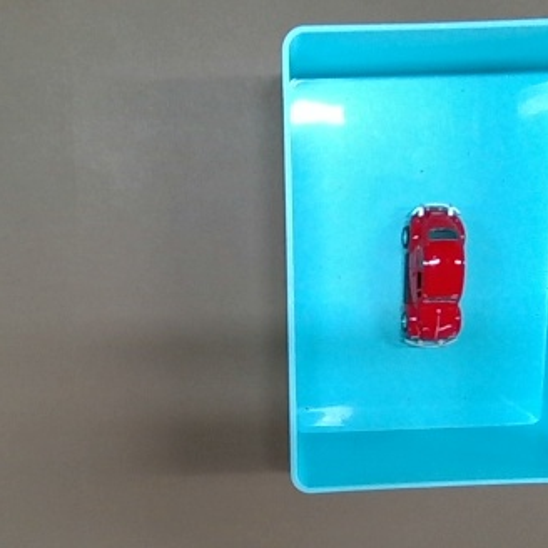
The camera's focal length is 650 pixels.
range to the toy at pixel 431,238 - 19.8 inches
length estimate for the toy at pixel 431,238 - 4.4 inches
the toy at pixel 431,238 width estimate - 1.8 inches
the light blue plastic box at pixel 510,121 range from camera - 20.6 inches
